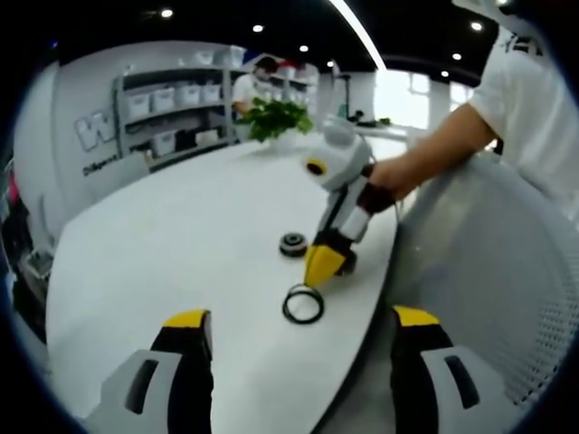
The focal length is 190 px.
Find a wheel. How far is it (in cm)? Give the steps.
Location: (293, 244)
Opposite edges: (293, 232), (293, 257)
Span in pixels = 257 − 232 = 25 px
Real span ≈ 3.7 cm
Depth = focal length × real span / span in pixels = 190 × 3.7 / 25 = 28.1 cm
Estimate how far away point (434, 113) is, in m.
3.21
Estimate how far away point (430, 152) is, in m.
0.21
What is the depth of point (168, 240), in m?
0.32
